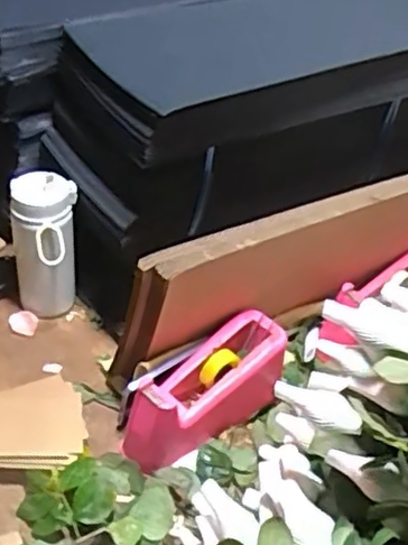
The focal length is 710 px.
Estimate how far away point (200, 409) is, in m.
0.738
